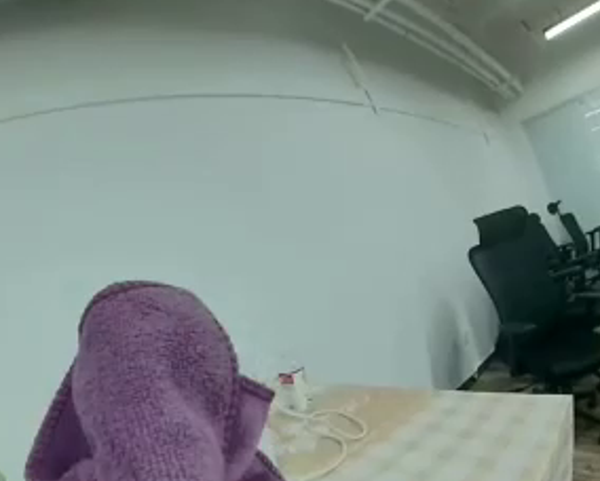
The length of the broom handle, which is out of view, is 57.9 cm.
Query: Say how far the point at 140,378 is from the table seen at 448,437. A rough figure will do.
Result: 0.64 m.
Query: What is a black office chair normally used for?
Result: Sitting on
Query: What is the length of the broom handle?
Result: 57.9 cm
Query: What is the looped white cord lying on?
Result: The white cord is lying on the table.
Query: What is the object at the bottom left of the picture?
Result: It is a purple cloth, like a towel.
